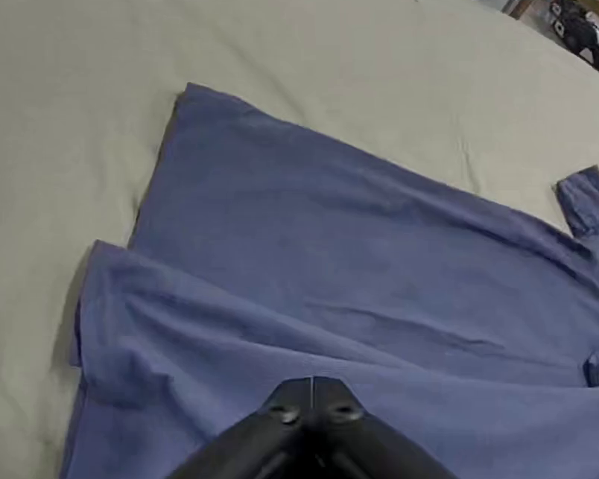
> What's the depth to the point at 400,378?
254 mm
> Please report how much more distance separates the camera from the point at 591,308 than from the point at 77,340.
199 mm
> Which of the two, the point at 349,343 or the point at 247,103, is further from the camera?
the point at 247,103
